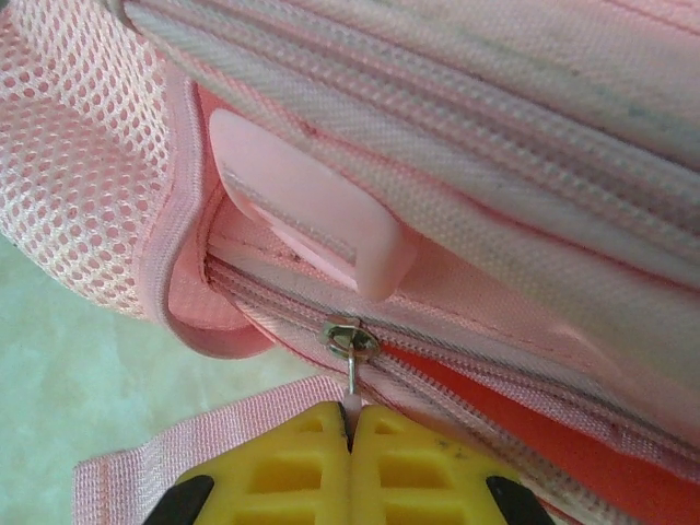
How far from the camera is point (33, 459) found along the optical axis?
0.147m

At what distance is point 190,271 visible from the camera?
86mm

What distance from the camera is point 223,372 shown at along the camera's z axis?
0.146 metres

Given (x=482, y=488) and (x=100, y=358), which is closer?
(x=482, y=488)

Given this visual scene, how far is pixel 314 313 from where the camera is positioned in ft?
0.279

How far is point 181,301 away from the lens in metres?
0.089

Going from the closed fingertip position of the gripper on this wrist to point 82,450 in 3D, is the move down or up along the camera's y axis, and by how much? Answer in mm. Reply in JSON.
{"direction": "down", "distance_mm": 27}

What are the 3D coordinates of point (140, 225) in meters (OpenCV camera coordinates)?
(-0.039, -0.008, 0.080)

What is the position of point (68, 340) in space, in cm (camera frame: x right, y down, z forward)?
(-11.1, 2.9, 16.7)

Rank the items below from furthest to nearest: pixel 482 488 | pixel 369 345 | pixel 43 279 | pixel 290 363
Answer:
pixel 43 279
pixel 290 363
pixel 369 345
pixel 482 488

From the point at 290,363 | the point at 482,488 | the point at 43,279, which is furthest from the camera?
the point at 43,279

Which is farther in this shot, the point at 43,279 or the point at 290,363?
the point at 43,279

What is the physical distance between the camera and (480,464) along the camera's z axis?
66 mm

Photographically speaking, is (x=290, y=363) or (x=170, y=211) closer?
(x=170, y=211)

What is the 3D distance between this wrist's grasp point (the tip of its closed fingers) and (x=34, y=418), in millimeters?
132

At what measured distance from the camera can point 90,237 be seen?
8.0cm

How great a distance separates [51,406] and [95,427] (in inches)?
0.88

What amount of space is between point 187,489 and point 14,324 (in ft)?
0.541

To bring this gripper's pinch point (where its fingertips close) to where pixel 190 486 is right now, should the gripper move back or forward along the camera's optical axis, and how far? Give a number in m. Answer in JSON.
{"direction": "back", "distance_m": 0.032}

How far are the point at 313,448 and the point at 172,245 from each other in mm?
44

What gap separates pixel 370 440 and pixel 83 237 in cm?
6.5

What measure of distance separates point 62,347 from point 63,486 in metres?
0.052

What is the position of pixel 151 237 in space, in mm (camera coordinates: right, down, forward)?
(-37, -5, 80)

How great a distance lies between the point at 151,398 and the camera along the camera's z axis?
14.8cm

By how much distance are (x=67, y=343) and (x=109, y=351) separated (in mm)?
21

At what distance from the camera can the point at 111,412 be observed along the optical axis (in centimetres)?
14.8

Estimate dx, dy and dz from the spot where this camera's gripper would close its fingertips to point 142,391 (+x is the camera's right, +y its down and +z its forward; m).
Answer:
(-0.073, 0.008, 0.056)
